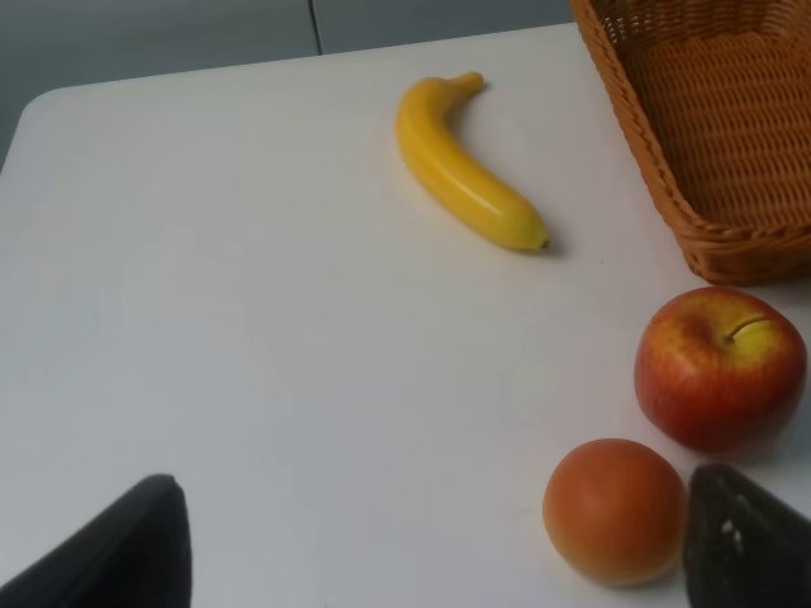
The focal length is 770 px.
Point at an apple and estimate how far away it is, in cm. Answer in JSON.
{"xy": [719, 367], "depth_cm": 36.4}
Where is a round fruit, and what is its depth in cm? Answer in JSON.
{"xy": [615, 511], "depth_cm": 33.8}
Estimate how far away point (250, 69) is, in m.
0.648
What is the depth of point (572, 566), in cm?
37.4
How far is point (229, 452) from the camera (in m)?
0.424
